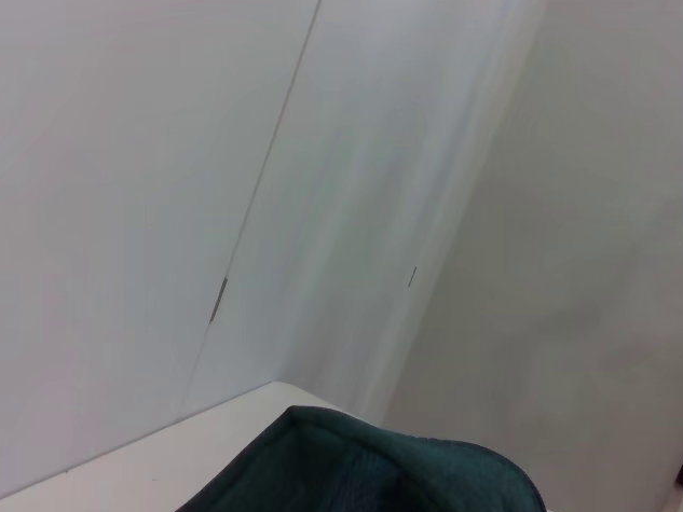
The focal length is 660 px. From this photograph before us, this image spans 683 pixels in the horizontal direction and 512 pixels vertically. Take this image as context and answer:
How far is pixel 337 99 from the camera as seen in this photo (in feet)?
2.090

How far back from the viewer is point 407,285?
1.264m

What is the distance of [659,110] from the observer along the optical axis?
1.436 meters

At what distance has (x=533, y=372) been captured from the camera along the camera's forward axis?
60.50 inches

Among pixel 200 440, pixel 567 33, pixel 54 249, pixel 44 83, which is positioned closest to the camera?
pixel 44 83

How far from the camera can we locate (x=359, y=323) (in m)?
1.053

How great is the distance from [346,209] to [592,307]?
92.1cm

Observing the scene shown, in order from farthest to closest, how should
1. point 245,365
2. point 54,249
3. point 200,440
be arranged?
point 245,365 → point 200,440 → point 54,249

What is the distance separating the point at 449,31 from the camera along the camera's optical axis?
875mm

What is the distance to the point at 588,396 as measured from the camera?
1507 millimetres

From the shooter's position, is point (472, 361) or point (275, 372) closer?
point (275, 372)

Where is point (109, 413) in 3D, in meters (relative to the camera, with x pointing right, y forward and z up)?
(-0.172, 0.490, -0.117)

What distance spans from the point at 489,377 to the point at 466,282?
23.1 cm

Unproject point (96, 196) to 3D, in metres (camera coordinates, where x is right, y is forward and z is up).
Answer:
(-0.143, 0.386, 0.035)

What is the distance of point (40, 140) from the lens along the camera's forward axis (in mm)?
334

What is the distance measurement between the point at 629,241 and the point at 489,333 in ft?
1.209

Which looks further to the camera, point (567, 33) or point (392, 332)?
point (567, 33)

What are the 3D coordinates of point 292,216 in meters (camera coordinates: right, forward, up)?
(-0.048, 0.650, 0.040)

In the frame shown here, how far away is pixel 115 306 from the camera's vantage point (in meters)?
0.445

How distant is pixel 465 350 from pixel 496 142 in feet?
1.627

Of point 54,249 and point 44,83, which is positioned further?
point 54,249

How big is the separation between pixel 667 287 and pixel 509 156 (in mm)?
444

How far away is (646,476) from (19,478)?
4.685 feet
